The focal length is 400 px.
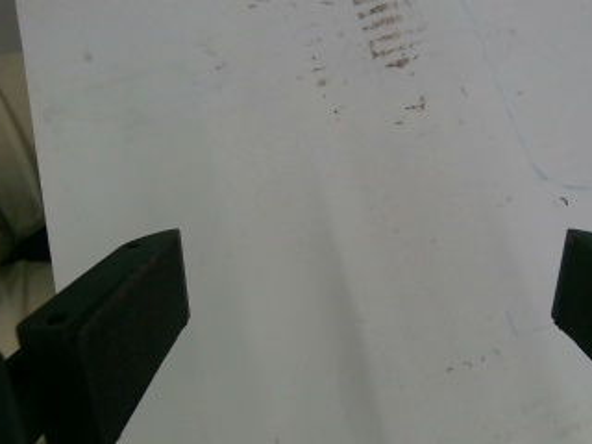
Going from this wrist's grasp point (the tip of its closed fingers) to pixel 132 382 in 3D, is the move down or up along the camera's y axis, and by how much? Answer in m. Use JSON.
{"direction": "down", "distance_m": 0.020}

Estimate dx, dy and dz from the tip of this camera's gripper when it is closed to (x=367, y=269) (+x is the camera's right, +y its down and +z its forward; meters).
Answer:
(0.023, 0.019, 0.123)

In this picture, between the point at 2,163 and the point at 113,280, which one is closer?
the point at 113,280

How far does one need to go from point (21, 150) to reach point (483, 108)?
0.41 meters

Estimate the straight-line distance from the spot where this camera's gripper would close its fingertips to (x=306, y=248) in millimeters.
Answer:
128

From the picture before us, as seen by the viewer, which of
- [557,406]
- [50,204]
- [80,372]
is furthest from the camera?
[50,204]

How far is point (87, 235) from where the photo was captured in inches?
9.62

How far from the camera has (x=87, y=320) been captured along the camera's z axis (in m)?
0.06

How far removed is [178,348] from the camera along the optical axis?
0.23 meters

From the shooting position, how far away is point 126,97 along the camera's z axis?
0.27 m

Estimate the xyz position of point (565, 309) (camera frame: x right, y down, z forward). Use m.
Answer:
(0.062, 0.020, 0.087)

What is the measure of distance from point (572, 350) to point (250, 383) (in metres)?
0.18

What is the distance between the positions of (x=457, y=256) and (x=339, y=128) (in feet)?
0.36

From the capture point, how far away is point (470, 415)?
21.2 cm

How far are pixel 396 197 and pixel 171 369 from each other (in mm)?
163

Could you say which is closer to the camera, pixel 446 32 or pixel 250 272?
pixel 250 272

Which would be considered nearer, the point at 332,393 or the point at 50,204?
the point at 332,393

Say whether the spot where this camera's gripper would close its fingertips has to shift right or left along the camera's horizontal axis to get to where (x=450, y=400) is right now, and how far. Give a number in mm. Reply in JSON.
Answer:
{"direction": "right", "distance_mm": 66}

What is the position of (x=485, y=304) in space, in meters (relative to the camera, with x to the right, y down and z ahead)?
(0.111, 0.048, 0.226)

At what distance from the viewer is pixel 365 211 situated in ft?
0.80

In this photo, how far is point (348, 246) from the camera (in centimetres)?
23.8

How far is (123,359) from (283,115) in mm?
210

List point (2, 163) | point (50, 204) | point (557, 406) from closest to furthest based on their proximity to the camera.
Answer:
1. point (557, 406)
2. point (50, 204)
3. point (2, 163)

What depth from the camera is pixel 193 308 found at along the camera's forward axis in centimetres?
23.3

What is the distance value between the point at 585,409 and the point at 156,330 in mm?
243

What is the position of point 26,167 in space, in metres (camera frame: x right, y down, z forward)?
(-0.257, -0.052, 0.407)

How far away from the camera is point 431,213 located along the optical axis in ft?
0.79
